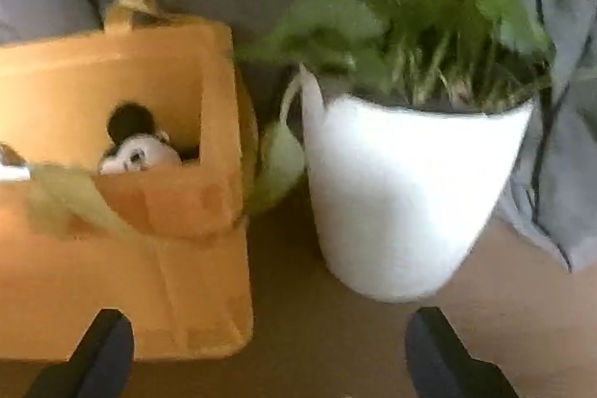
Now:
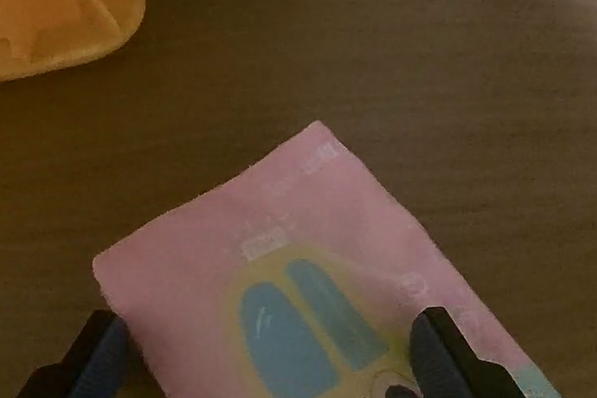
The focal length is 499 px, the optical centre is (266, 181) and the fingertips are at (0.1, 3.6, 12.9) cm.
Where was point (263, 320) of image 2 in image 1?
out of view
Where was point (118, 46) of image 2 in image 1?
[241, 347]
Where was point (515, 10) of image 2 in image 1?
[479, 299]
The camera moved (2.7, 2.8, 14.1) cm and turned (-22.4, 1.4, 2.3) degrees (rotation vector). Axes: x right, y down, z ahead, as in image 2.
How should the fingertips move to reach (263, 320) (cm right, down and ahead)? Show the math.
Same point in image 1: out of view, so can't triangulate
Estimated depth: about 11.6 cm
Right of the camera = (x - centre x) * depth / focal length = (263 - 266) * 11.6 / 499 = -0.1 cm
Down from the camera = (y - centre y) * depth / focal length = (320 - 181) * 11.6 / 499 = 3.2 cm
Offset = (right, down, depth) - fingertips = (-0.1, 3.2, 11.6) - (0.1, 3.6, 12.9) = (-0.2, -0.4, -1.3) cm
Between the fingers? yes
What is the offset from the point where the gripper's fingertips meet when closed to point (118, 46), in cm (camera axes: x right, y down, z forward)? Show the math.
Same point in image 1: (241, 347)
Lens distortion: small
With the camera's turn undone = (241, 347) rotated by (22.4, -1.4, -2.3) degrees = (233, 147)
Parallax in x = 233 - 118 = 115 px
Pixels from centre = 233 - 266 = -33 px
Depth = (focal length * move right - pixels from centre * move ahead) / parallax = (499 * 2.7 - (-33) * 14.1) / 115 = (1347.3 - (-465.3)) / 115 = 1812.6 / 115 = 15.8 cm
Right of the camera: about -5.0 cm
Down from the camera: about -4.5 cm
Offset = (right, down, depth) - fingertips = (-5.0, -4.5, 15.8) - (0.1, 3.6, 12.9) = (-5.1, -8.1, 2.9) cm
Between the fingers? no
